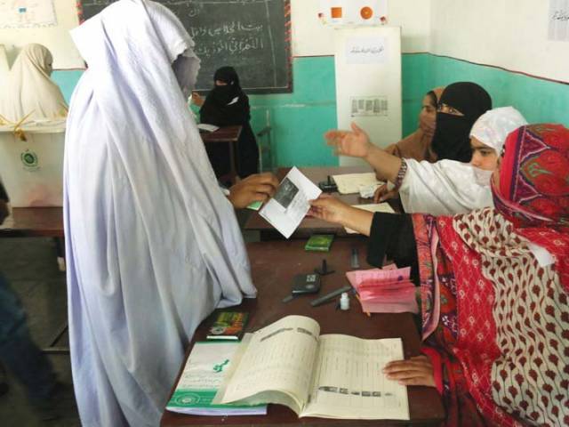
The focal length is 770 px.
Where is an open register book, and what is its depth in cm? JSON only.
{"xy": [316, 373], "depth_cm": 178.2}
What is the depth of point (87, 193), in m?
1.939
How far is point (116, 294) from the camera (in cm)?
196.9
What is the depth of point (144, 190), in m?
1.927
